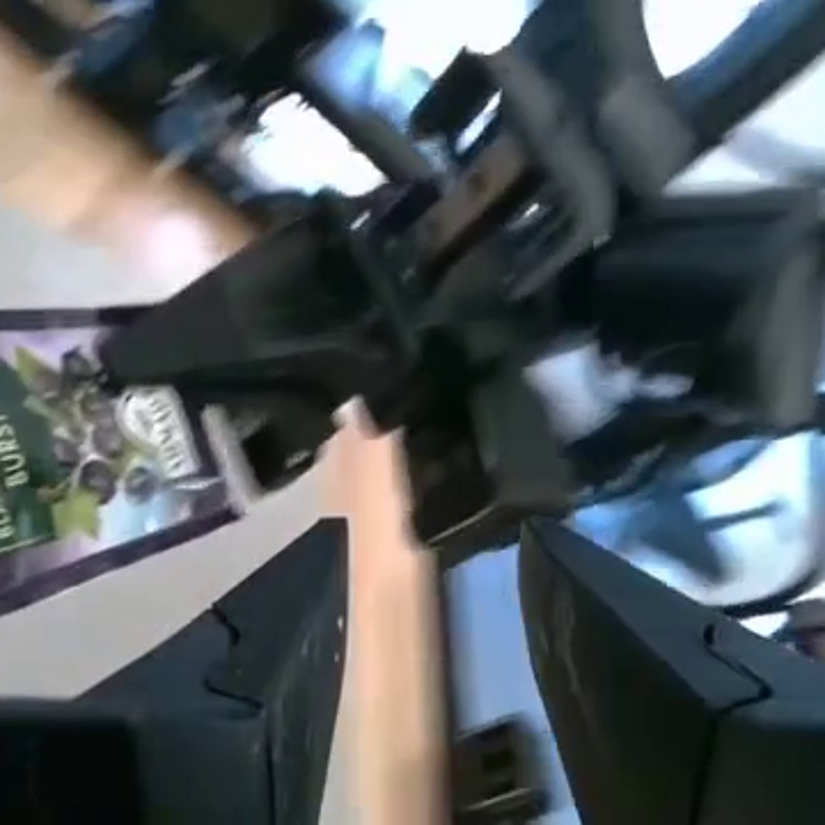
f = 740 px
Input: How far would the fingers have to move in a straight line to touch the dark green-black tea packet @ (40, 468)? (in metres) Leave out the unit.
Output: 0.096
